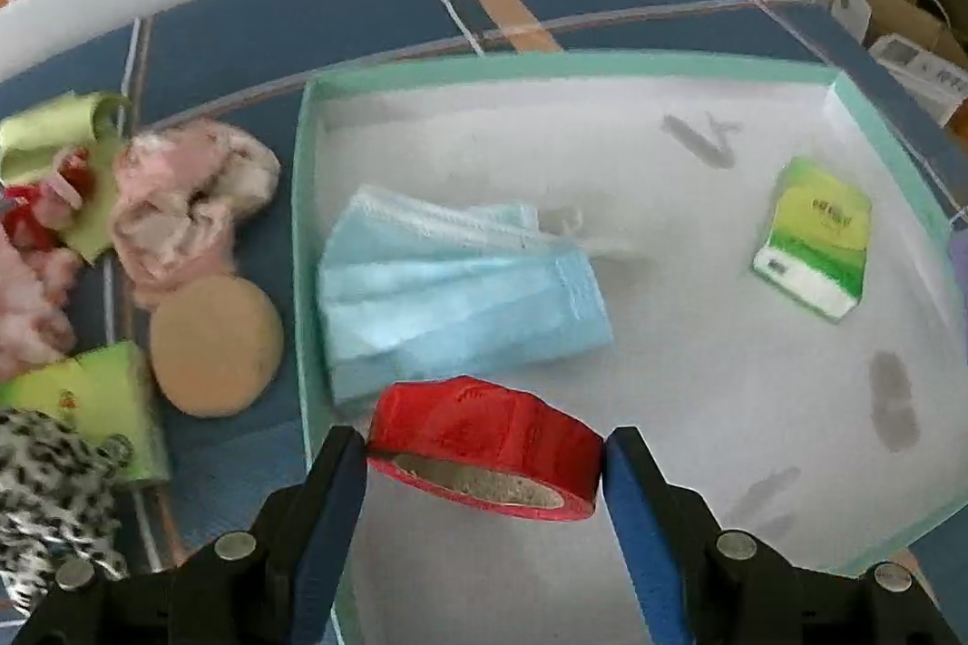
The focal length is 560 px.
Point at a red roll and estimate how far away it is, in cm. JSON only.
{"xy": [474, 422], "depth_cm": 10.7}
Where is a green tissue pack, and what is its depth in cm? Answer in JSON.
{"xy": [818, 235], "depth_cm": 19.5}
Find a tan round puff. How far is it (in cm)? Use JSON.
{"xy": [215, 346], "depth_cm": 17.2}
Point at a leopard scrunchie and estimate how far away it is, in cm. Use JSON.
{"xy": [17, 490], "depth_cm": 9.1}
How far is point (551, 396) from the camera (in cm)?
18.3
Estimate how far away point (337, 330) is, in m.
0.167
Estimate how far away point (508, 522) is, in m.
0.162
